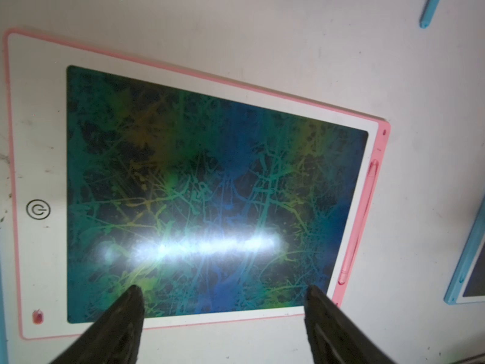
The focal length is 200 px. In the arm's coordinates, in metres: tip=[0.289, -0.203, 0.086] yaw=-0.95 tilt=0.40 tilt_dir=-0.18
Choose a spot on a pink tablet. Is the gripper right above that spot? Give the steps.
Pink tablet: pixel (211, 188)
Going straight down, the gripper lands at: (197, 230)
Offset right in the picture ≈ 0.010 m
Offset up in the picture ≈ 0.032 m
Picture right, in the arm's axes = (cos(yaw), sin(yaw)) = (cos(-0.95), sin(-0.95)) = (0.582, -0.813)
Picture up, in the arm's axes = (-sin(yaw), cos(yaw)) = (0.813, 0.582)
Move = offset right × picture right + offset up × picture up = 0.010 × (0.582, -0.813) + 0.032 × (0.813, 0.582) = (0.032, 0.010) m
Target = tip + move = (0.289, -0.203) + (0.032, 0.010) = (0.321, -0.193) m
Distance to move = √(0.032² + 0.010²) = 0.034 m
Lined up (within 0.02 m)? 0.034 ≥ 0.02, so no
